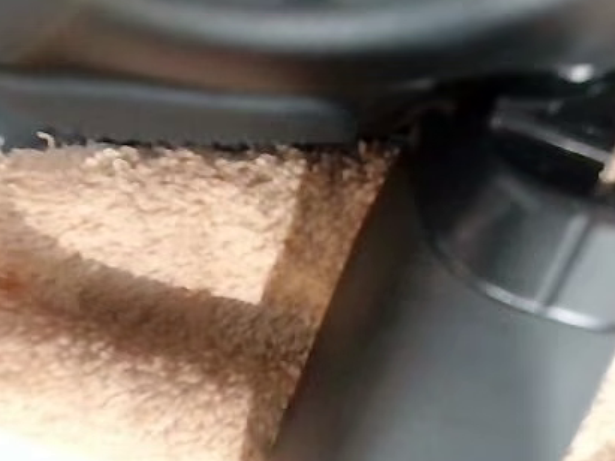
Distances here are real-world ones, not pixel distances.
The spot at <44, 379> lies at a distance from the spot at <264, 204> of about 5 cm.
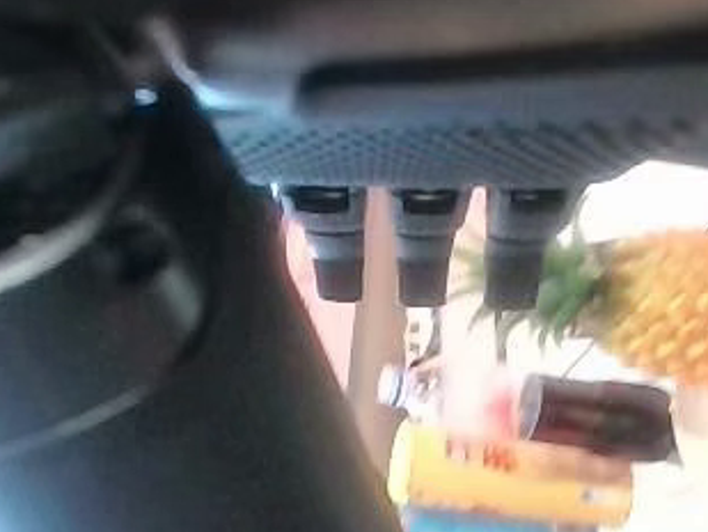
The spot at <544, 411> lies at a distance from the spot at <537, 166> of about 44 cm.
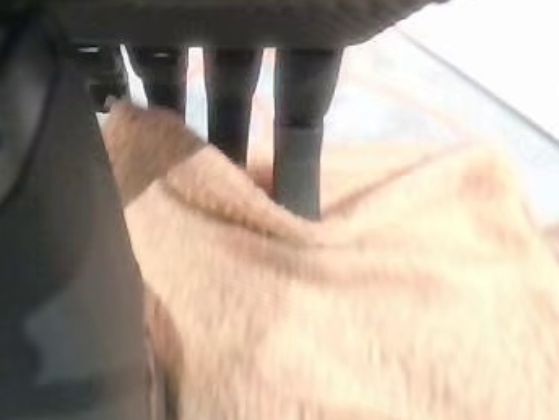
The spot at <527, 256> lies at a distance from the spot at <26, 388> of about 16 cm.
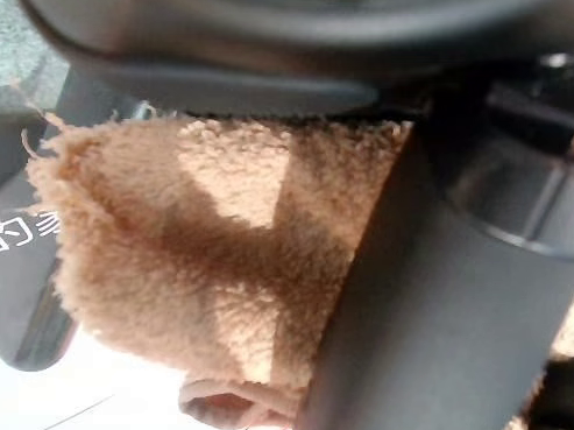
The spot at <453, 215> lies at a distance from the spot at <447, 148> of about 1 cm.
